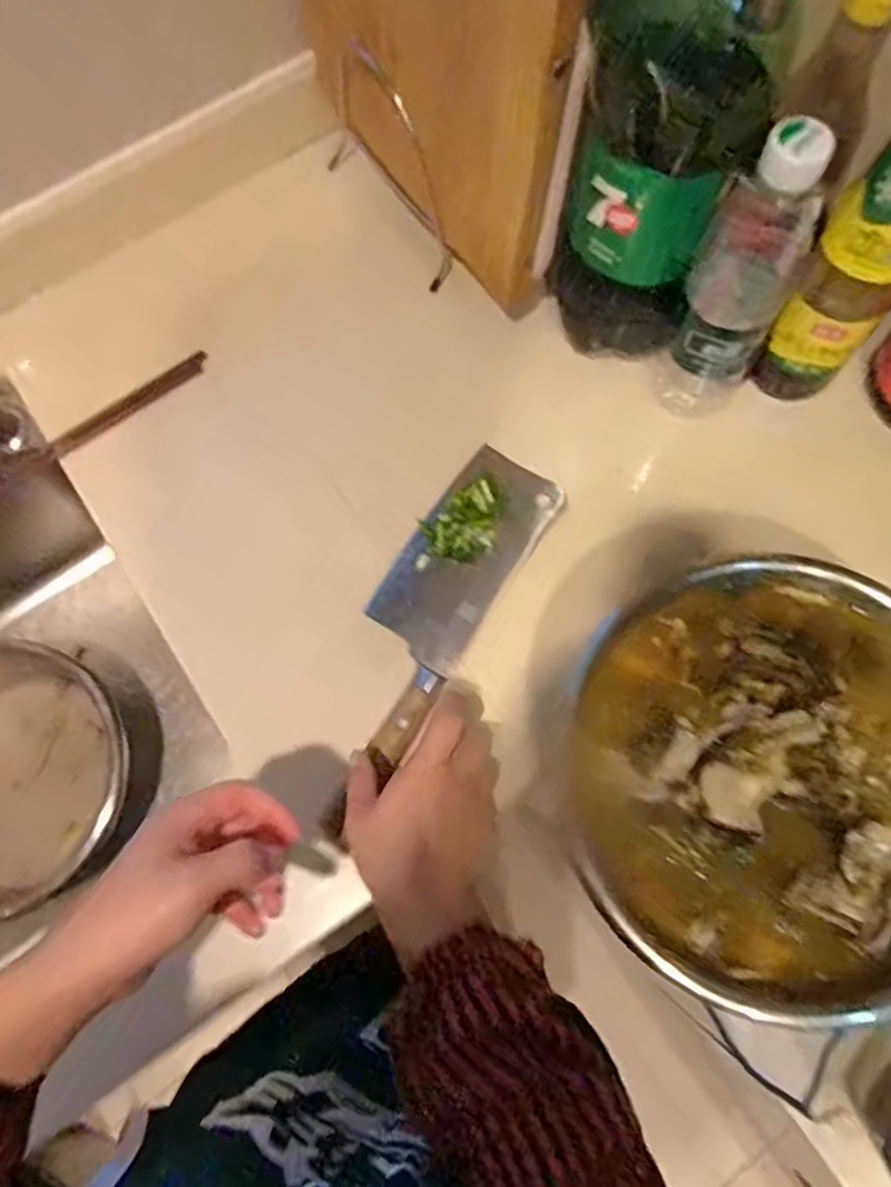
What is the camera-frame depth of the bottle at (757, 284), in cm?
49.5
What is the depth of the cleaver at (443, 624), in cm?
54.2
